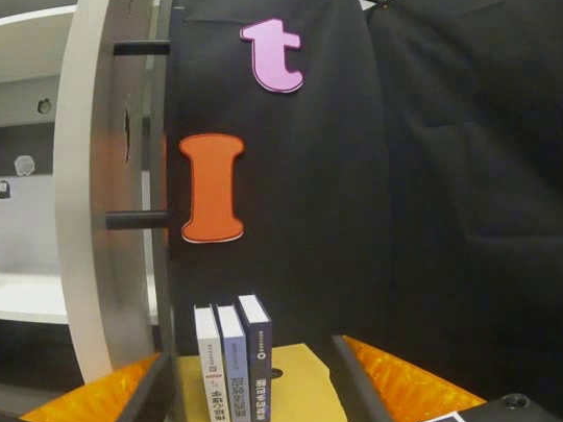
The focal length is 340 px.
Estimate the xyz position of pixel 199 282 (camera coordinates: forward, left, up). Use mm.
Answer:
(865, 219, -223)

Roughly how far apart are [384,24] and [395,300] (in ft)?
3.491

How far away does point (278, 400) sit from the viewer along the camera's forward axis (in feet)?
2.109

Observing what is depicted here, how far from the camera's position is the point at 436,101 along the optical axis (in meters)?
0.865

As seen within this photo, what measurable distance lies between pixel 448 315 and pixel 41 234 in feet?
3.455

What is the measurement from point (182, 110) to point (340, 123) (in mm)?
461

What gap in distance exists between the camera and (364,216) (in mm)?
994

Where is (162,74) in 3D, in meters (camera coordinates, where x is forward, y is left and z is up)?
(0.329, 0.130, 0.176)

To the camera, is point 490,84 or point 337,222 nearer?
point 490,84

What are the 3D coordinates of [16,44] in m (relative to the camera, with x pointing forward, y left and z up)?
(0.352, 0.424, 0.319)

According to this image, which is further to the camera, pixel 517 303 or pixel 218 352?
pixel 517 303

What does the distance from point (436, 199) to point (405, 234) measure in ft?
0.536

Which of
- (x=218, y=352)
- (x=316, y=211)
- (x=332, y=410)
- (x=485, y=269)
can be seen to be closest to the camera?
(x=218, y=352)

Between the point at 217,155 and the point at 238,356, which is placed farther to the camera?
the point at 217,155

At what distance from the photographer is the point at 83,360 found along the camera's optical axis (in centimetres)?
11.2

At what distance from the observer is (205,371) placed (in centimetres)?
47.8

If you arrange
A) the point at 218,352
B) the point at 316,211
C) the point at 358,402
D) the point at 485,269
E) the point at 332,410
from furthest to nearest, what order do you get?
the point at 316,211, the point at 485,269, the point at 332,410, the point at 218,352, the point at 358,402

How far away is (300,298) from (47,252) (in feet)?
2.268

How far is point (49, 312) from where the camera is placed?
0.319m

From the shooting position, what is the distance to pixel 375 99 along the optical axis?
3.279 feet

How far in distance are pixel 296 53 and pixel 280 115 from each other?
246 millimetres

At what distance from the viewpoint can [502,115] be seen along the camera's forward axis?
27.41 inches

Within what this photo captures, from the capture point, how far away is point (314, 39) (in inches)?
37.04
